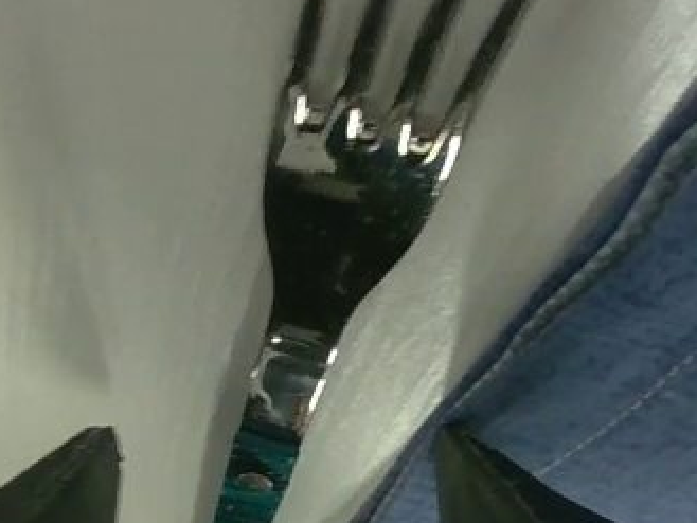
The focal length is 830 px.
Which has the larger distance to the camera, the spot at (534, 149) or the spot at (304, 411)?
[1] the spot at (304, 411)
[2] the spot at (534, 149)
1
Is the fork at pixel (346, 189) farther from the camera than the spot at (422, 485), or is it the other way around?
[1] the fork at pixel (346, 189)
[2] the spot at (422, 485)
2
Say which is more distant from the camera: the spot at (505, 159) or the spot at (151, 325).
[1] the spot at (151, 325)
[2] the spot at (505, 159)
1
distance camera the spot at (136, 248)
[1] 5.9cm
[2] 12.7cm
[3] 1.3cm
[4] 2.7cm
2
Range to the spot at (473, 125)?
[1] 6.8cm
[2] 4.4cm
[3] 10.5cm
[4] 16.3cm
3
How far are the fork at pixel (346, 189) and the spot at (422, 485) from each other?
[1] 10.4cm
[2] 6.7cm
2
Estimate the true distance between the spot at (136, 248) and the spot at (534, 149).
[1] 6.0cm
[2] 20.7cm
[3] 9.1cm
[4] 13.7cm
1
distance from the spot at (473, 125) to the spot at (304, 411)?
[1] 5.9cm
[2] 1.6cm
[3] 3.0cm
1
